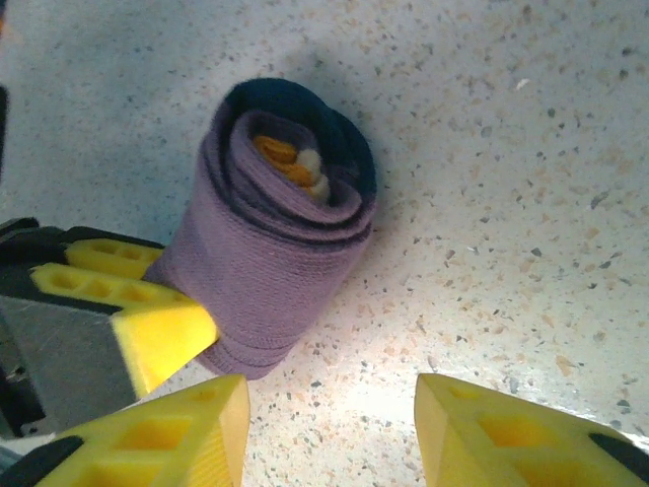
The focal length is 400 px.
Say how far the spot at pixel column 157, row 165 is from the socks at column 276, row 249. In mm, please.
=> 138 millimeters.
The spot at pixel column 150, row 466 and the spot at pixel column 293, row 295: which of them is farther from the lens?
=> The spot at pixel column 293, row 295.
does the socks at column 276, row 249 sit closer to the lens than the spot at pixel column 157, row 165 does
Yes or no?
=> Yes.
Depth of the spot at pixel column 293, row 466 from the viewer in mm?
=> 184 millimeters.
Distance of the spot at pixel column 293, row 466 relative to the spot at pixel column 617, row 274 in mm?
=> 154 millimeters.
